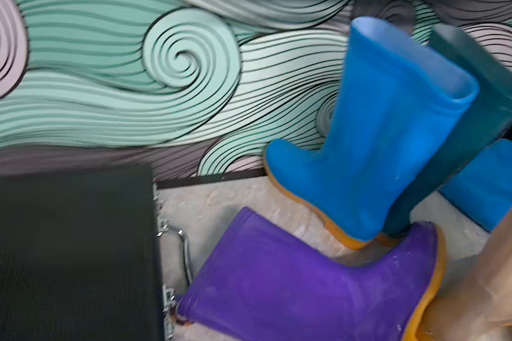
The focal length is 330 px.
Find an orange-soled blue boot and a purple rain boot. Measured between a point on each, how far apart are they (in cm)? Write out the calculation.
Orange-soled blue boot: pixel (408, 92), depth ~ 32.9 cm
Purple rain boot: pixel (330, 315), depth ~ 39.0 cm
Difference across the image ~ 24.0 cm
Depth difference = 39.0 - 32.9 = 6.1 cm
Total distance = sqrt(difference across the image**2 + depth difference**2) = sqrt(24.0**2 + 6.1**2) = 24.8 cm
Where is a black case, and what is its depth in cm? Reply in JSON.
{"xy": [54, 310], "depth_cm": 33.6}
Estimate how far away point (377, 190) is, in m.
0.422
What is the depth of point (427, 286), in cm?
39.1
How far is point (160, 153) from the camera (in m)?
0.548
